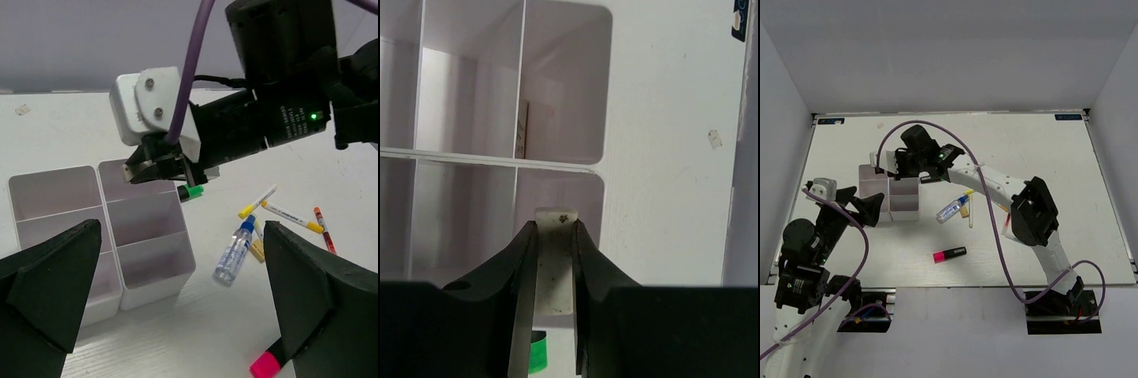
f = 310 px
Q1. Which of the spot at x=260, y=256 or the spot at x=31, y=279 is the shorter distance from the camera?
A1. The spot at x=31, y=279.

Q2. What distance separates the spot at x=6, y=222 from the camera?
A2. Roughly 447 mm.

Q3. Between the spot at x=87, y=260 and the spot at x=331, y=274, which is at greater depth?
A3. The spot at x=87, y=260.

Q4. So how far away from us is the spot at x=212, y=86 in this picture?
A4. Roughly 840 mm.

Q5. Let me know the depth of the spot at x=213, y=98.
A5. Roughly 793 mm.

